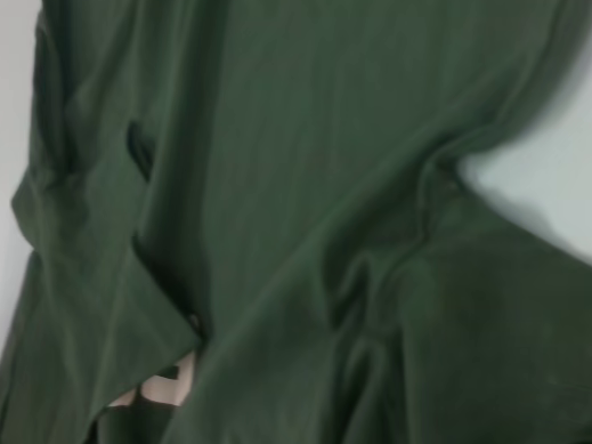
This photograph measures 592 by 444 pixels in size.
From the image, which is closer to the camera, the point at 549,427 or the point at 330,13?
the point at 549,427

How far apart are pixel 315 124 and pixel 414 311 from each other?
0.377ft

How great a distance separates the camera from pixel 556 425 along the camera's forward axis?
8.60 inches

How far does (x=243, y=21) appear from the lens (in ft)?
1.284

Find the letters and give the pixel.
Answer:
[159, 382]

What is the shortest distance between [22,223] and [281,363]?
27.3cm

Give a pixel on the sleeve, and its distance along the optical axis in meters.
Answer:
(529,368), 0.229 meters

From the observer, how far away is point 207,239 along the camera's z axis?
14.41 inches

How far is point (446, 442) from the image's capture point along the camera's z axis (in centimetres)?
23.5

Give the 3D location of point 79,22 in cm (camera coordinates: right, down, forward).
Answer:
(-16.8, -15.5, 54.2)

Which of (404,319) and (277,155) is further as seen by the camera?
(277,155)

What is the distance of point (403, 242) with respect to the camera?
269mm

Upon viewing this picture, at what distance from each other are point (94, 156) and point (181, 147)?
0.114 meters

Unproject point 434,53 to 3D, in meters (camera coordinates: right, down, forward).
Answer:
(0.058, -0.071, 0.290)

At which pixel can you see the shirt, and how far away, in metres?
(313, 150), 0.329 metres

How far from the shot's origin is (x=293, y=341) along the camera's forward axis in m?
0.294

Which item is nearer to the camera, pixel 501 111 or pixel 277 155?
pixel 501 111

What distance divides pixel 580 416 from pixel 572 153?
0.297 ft

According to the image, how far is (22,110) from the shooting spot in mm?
640

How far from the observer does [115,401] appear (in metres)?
0.361
